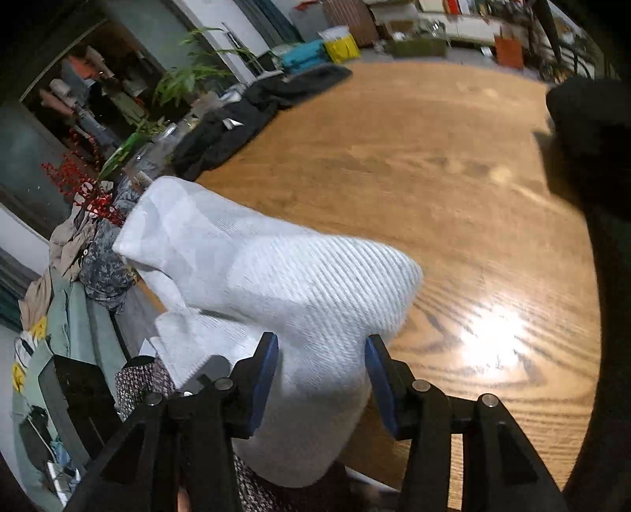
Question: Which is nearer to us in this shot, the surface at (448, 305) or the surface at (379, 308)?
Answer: The surface at (379, 308), by the look of it.

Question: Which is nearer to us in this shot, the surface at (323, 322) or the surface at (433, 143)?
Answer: The surface at (323, 322), by the look of it.

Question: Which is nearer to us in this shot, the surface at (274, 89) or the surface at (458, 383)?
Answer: The surface at (458, 383), by the look of it.

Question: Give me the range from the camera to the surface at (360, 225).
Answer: I'd estimate 21.5 centimeters.

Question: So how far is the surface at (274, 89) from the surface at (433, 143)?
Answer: Close to 37.4 centimeters.

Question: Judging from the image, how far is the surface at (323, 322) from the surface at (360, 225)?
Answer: Close to 11.9 centimeters.

